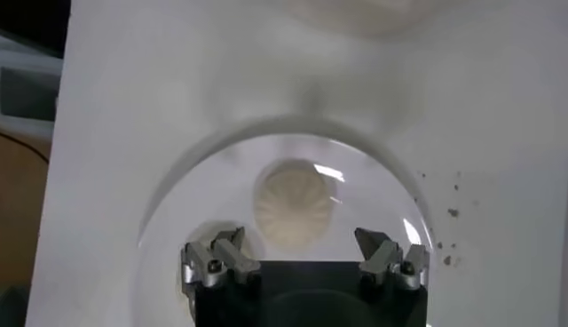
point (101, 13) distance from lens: 302 millimeters
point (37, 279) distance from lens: 288 millimeters
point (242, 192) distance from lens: 305 millimeters
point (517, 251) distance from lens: 354 millimeters
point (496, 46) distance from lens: 355 millimeters
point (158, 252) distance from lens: 285 millimeters
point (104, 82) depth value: 301 millimeters
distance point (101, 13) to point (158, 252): 252 millimeters
